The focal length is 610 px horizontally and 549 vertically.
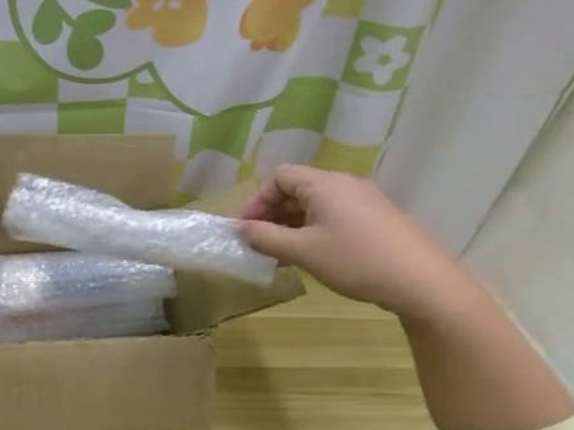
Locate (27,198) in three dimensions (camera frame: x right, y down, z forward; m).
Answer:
(-0.178, -0.014, 0.404)

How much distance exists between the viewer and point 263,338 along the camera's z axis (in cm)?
70.5

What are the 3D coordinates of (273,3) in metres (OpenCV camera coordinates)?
(-0.015, -0.207, 0.578)

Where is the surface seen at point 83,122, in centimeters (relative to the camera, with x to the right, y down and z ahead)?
(-20.6, -10.8, 61.5)

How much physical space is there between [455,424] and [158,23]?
438mm

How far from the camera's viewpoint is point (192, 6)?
0.575m

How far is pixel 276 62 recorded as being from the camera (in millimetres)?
615

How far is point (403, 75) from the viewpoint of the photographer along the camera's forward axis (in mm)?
680

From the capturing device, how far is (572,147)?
0.805m

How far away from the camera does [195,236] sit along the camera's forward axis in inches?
16.15

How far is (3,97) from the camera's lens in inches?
22.35

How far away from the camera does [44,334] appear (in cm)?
51.4

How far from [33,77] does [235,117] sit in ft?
0.705

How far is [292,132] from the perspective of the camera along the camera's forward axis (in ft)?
2.361
